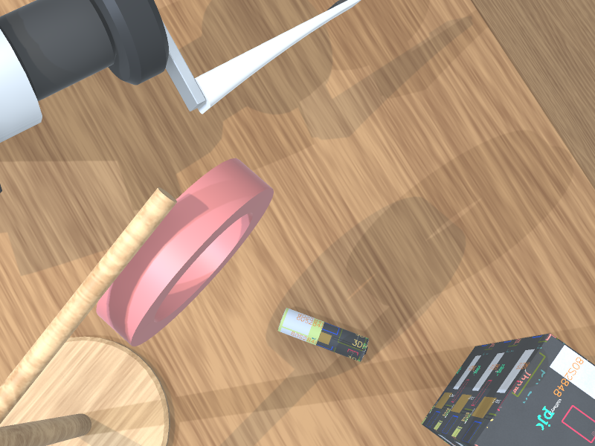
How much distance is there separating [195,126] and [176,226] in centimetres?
30.2

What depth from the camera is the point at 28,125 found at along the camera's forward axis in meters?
0.526

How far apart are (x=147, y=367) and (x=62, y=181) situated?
0.518ft

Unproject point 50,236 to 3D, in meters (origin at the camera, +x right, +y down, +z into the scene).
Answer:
(-0.187, 0.010, 0.733)

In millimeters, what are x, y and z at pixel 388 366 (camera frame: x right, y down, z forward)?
(67, 106, 717)

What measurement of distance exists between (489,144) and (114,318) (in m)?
0.372

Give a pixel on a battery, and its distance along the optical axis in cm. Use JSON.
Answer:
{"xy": [323, 334], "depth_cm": 70.2}

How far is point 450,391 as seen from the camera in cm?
68.3

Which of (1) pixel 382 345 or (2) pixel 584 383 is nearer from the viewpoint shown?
(2) pixel 584 383

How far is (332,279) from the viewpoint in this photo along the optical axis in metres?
0.727

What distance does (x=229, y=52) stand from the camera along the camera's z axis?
2.477ft

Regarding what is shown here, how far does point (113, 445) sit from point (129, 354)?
0.216 ft

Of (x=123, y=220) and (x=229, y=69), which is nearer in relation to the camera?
(x=229, y=69)

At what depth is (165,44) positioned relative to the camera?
1.745 ft

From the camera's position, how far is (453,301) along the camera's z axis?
2.375 ft

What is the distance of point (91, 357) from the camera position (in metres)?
0.704

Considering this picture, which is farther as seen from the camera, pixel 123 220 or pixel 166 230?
pixel 123 220

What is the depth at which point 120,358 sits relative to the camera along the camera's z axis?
70.4 cm
